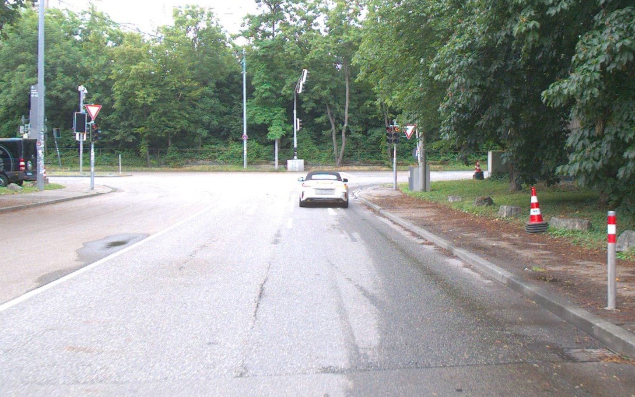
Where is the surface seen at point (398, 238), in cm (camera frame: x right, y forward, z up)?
(182, 1571, -84)

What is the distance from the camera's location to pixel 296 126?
2409 inches

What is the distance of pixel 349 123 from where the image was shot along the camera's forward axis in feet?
205

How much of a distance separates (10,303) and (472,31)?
12424mm

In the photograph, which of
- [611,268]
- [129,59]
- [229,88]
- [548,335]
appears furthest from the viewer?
[229,88]

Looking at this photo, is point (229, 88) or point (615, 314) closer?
point (615, 314)

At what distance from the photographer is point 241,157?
205ft

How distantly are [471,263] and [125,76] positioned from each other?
5130cm

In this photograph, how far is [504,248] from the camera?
1251 cm

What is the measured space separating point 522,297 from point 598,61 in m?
4.39

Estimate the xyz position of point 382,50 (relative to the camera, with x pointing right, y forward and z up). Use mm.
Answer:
(2401, 25998, 5220)

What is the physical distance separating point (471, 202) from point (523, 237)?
10.0 metres

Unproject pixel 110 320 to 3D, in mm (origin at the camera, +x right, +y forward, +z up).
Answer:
(-2109, 7333, -1179)

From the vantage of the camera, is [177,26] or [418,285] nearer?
[418,285]

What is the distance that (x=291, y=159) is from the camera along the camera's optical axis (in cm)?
6073

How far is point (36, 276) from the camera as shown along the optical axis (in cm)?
997

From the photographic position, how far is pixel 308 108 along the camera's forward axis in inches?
2415

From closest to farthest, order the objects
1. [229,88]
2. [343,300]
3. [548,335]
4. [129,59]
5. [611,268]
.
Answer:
[548,335]
[343,300]
[611,268]
[129,59]
[229,88]

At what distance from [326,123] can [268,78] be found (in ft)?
20.8

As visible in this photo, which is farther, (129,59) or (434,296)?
(129,59)

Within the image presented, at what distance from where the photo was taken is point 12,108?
65.8 m

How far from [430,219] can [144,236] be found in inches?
300

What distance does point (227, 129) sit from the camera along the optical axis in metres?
64.2
